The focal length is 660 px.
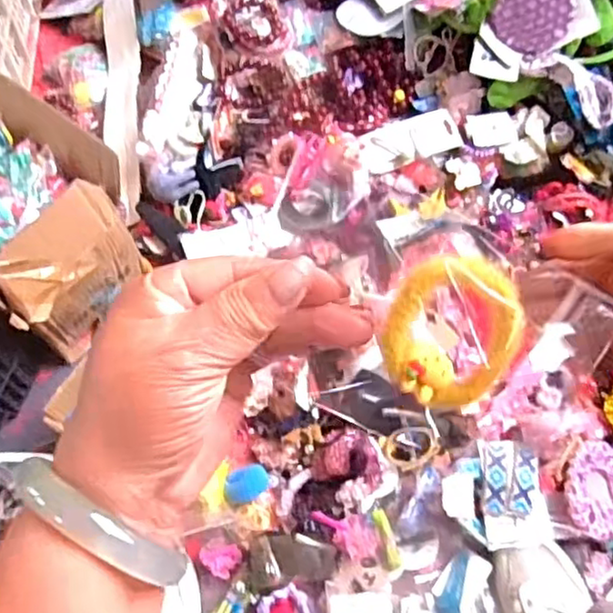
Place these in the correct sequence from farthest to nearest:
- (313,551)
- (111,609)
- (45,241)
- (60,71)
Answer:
1. (60,71)
2. (313,551)
3. (45,241)
4. (111,609)

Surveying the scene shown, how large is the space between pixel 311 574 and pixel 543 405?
1.038 ft

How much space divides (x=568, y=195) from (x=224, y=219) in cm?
47.4

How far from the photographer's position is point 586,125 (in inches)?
36.16

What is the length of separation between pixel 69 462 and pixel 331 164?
0.700m

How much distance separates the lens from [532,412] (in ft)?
2.515

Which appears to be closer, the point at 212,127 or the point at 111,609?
the point at 111,609

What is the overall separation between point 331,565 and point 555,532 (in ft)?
0.801

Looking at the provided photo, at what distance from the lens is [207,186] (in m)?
0.907

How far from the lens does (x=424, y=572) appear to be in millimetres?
747

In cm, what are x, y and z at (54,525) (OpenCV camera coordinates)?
(-8.8, 7.6, 23.1)

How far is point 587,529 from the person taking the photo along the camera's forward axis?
73.1 cm

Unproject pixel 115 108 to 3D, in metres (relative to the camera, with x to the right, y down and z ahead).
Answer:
(-0.291, -0.301, 0.976)

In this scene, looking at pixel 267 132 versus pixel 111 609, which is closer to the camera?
pixel 111 609

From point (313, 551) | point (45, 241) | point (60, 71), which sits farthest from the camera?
point (60, 71)

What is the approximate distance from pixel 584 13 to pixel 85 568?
885 millimetres

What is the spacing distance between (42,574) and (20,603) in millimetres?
11

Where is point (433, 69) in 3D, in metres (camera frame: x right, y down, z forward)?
(0.185, -0.347, 0.959)

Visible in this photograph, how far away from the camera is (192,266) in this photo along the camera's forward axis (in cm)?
25.1

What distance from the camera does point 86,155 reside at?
0.692 metres

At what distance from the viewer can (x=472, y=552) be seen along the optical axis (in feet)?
2.471

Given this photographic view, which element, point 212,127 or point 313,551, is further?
point 212,127

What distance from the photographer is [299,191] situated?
89.2cm
